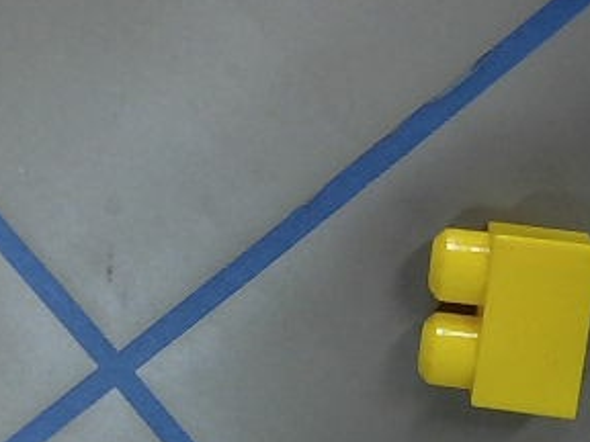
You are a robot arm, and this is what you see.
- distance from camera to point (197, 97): 0.360m.
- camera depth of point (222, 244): 0.368m.
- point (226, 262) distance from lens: 0.369m.
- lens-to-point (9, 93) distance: 0.370m.
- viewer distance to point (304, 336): 0.369m.
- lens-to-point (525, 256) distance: 0.322m.
